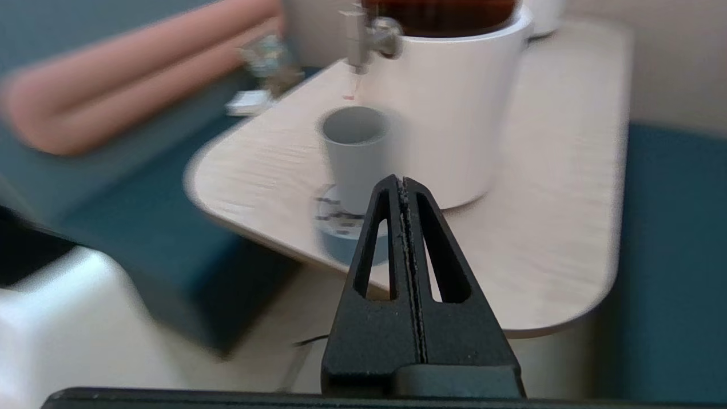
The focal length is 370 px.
**How much is the distance from the tap at pixel (364, 33) to pixel (707, 244)? I need it in millimetres.**
926 mm

**Determine whether the tap at pixel (364, 33) is positioned farther from the camera than pixel (634, 346). True or false?**
false

**Quick one: depth of the cup at pixel (356, 152)? I need it in millimetres.**
374 mm

**What is the Euclidean distance between pixel (647, 334) and the cup at pixel (356, 152)? I need it in millimetres.**
668 mm

**From this vantage point, how far off is pixel (345, 90)? I need it in millimetres.**
813 mm

**From the camera, how far is pixel (707, 244)? I need it in millimetres.**
802 mm

**Would you say pixel (647, 334) or pixel (584, 170) is farther from the camera?**
pixel (647, 334)

